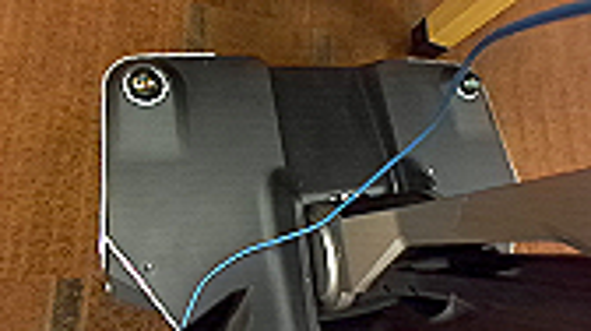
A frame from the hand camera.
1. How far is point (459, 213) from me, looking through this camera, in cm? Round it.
roughly 22 cm
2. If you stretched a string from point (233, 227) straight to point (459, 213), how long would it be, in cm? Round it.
roughly 27 cm
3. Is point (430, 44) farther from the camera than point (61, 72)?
yep
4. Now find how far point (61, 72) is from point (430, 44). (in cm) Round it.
roughly 90 cm
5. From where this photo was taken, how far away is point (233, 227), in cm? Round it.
roughly 41 cm
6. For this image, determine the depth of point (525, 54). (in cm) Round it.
roughly 107 cm
